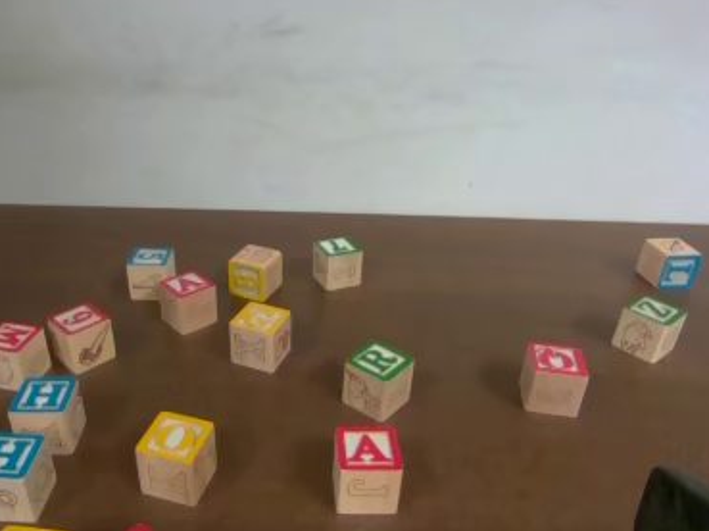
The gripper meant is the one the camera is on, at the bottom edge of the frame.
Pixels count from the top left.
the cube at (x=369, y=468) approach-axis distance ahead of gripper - 16 cm
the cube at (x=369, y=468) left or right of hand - Right
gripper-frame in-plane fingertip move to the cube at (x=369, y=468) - Right: 4 cm; down: 13 cm
